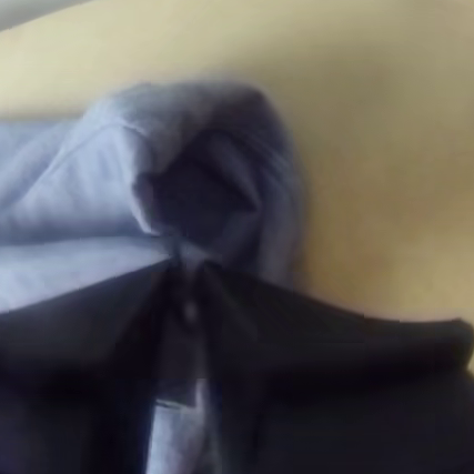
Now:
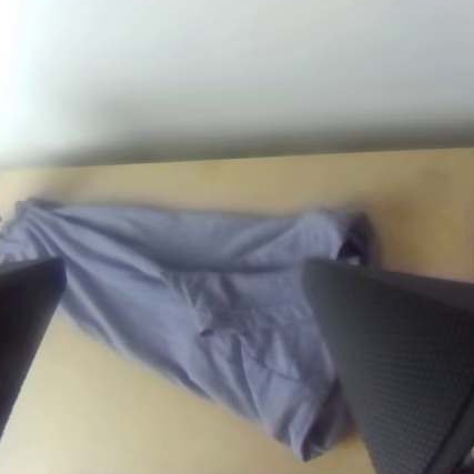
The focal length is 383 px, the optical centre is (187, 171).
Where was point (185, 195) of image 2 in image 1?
out of view
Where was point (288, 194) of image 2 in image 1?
[98, 65]
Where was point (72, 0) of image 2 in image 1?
out of view
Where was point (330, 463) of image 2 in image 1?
out of view
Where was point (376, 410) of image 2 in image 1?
on the gripper
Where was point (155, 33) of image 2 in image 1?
out of view
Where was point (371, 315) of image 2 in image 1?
on the gripper
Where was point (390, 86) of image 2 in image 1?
out of view
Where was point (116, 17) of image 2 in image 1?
out of view
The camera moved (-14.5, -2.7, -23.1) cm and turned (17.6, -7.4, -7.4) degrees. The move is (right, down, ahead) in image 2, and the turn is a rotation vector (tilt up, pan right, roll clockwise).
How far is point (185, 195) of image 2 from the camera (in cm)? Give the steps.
Match in image 1: out of view, so can't triangulate
Depth ≈ 54.1 cm
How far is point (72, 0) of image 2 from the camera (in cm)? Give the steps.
Match in image 1: out of view, so can't triangulate
Depth ≈ 54.7 cm
